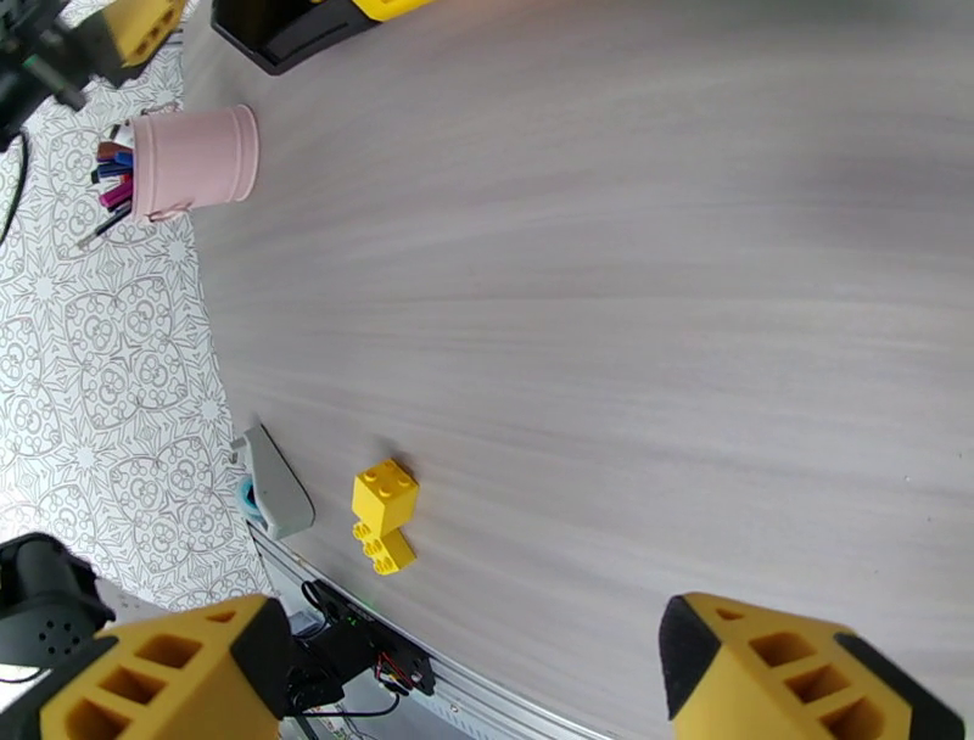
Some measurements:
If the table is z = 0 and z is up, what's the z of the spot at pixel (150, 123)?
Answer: 0.10 metres
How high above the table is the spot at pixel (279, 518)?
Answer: 0.04 metres
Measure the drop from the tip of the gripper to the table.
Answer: 0.14 metres
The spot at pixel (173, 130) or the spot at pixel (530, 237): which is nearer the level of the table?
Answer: the spot at pixel (530, 237)
